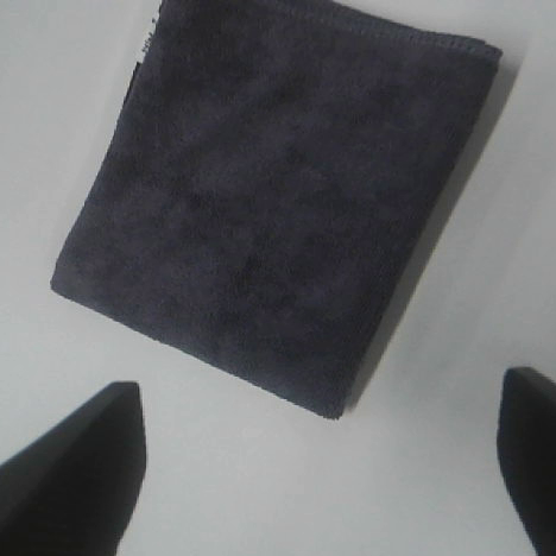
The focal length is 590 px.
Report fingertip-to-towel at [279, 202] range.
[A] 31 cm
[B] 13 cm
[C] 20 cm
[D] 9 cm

[B]

